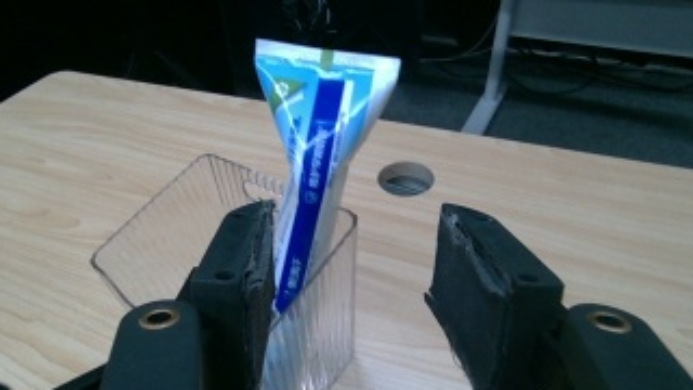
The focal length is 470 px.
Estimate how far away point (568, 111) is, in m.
1.591
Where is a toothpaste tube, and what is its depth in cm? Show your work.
Location: (325, 87)
Edges: (293, 299), (328, 50)
Span in pixels = √((328 − 293)² + (299 − 50)²) = 251 px
True span ≈ 10.5 cm
Distance from the camera = focal length × true span ÷ span in pixels = 470 × 10.5 ÷ 251 = 19.7 cm
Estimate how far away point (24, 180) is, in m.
0.479
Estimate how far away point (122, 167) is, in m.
0.479
